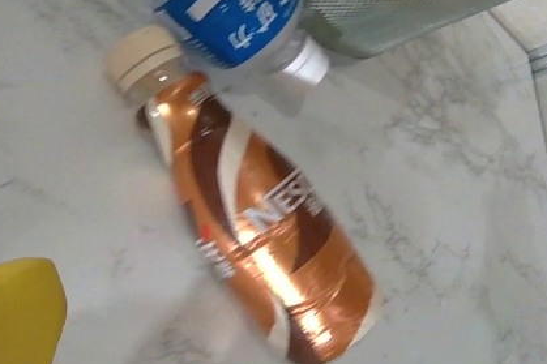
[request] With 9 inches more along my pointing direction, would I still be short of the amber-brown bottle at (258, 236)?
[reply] No.
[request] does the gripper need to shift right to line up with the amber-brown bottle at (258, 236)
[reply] No.
